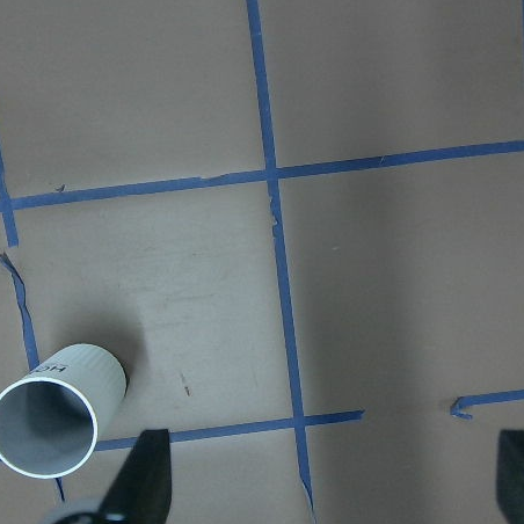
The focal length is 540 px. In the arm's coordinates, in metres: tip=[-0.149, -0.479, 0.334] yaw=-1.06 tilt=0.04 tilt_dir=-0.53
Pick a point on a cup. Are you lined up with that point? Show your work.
Cup: at (86, 390)
Spot straight below the gripper: (291, 279)
Error right in the picture ~ -0.163 m
Error up in the picture ~ -0.069 m
Picture right, in the arm's axes = (cos(yaw), sin(yaw)) = (cos(-1.06), sin(-1.06)) = (0.489, -0.872)
Picture up, in the arm's axes = (-sin(yaw), cos(yaw)) = (0.872, 0.489)
Move = error right * picture right + error up * picture up = -0.163 * (0.489, -0.872) + (-0.069) * (0.872, 0.489) = (-0.140, 0.108) m
New position = tip + move = (-0.149, -0.479) + (-0.140, 0.108) = (-0.289, -0.371) m
Distance to move = sqrt((-0.140)**2 + 0.108**2) = 0.177 m
Lined up (within 0.02 m)? 0.177 >= 0.02, so no
